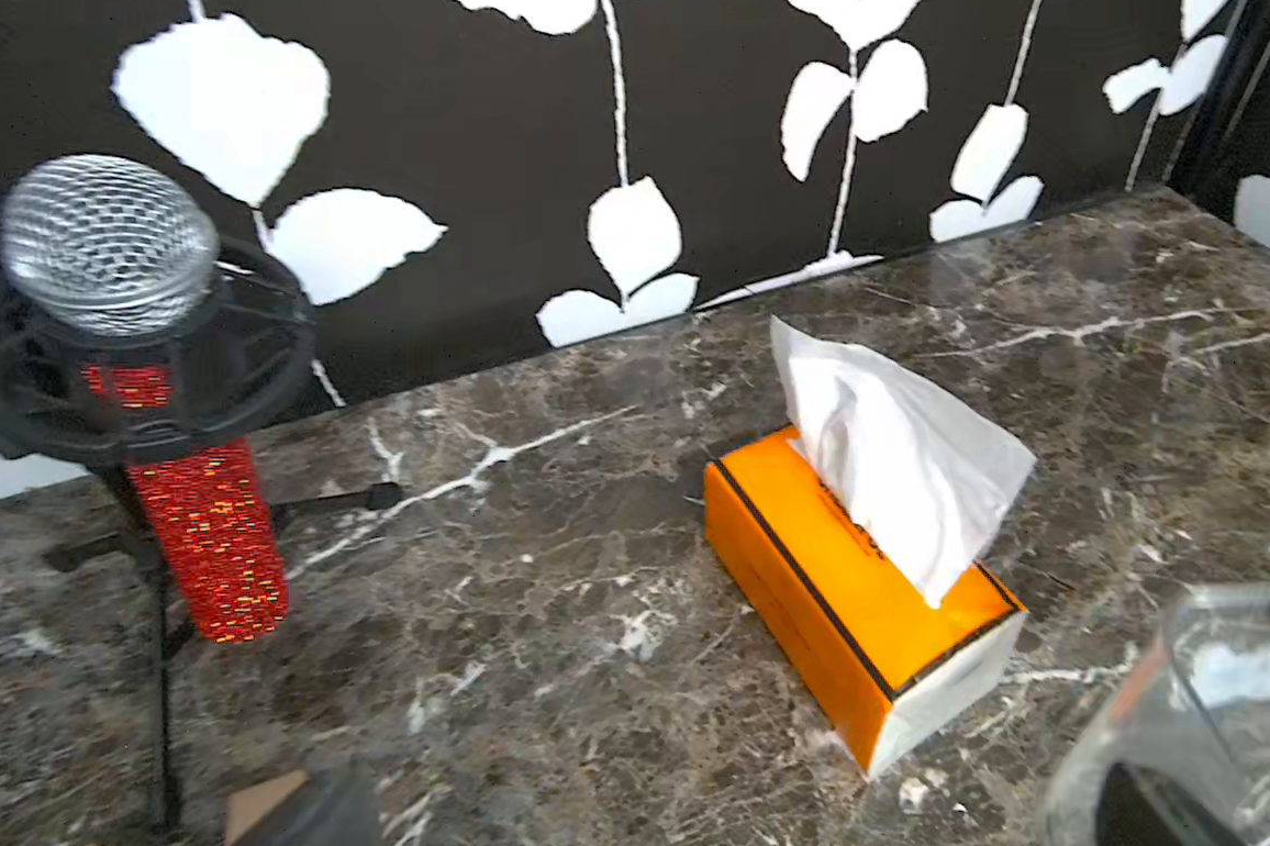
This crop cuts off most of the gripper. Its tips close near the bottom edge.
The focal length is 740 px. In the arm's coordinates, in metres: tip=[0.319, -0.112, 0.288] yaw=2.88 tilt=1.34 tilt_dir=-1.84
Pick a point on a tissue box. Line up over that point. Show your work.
Tissue box: at (897, 660)
Going straight down, the gripper lands: below the picture
Error right in the picture ≈ 0.076 m
Error up in the picture ≈ 0.135 m
Picture right, in the arm's axes = (cos(yaw), sin(yaw)) = (cos(2.88), sin(2.88)) = (-0.966, 0.259)
Picture up, in the arm's axes = (-sin(yaw), cos(yaw)) = (-0.259, -0.966)
Move = error right × picture right + error up × picture up = 0.076 × (-0.966, 0.259) + 0.135 × (-0.259, -0.966) = (-0.108, -0.111) m
Goal = tip + move = (0.319, -0.112) + (-0.108, -0.111) = (0.211, -0.223) m
Length of the move = √((-0.108)² + (-0.111)²) = 0.155 m
Lined up before the move (within 0.02 m)? 0.155 ≥ 0.02, so no
